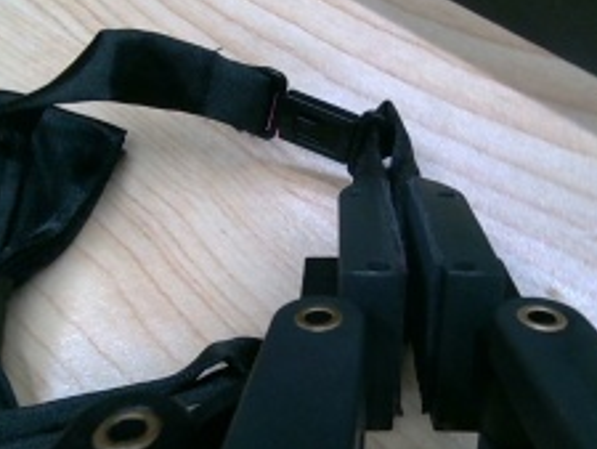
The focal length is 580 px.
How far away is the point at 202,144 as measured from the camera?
0.134 m

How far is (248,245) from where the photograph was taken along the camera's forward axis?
121 millimetres

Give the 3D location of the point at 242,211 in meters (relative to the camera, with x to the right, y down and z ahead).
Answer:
(-0.012, -0.003, 0.125)

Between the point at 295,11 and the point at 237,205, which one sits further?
the point at 295,11

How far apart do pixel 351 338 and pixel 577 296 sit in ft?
0.205

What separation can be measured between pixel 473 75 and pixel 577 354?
0.284 ft

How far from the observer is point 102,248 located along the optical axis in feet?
0.415

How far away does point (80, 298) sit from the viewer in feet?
0.401

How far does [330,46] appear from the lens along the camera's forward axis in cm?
14.1

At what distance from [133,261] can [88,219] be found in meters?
0.016

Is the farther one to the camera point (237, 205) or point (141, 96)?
point (237, 205)

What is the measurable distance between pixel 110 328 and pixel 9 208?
0.034m

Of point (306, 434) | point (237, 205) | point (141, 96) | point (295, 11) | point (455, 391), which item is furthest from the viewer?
point (295, 11)

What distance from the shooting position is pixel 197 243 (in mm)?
123

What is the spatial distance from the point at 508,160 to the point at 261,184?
0.054 meters

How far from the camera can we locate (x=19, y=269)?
4.91 inches

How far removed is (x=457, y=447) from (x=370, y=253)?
0.045 metres

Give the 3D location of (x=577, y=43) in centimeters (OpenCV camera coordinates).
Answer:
(6.2, -4.0, 12.2)

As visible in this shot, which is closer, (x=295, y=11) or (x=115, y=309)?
(x=115, y=309)

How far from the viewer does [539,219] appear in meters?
0.113

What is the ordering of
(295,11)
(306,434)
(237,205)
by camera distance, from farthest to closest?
(295,11) > (237,205) > (306,434)

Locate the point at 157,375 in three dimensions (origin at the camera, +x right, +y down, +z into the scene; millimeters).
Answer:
(-26, 29, 113)

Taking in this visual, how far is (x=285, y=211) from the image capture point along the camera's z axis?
12.3 centimetres
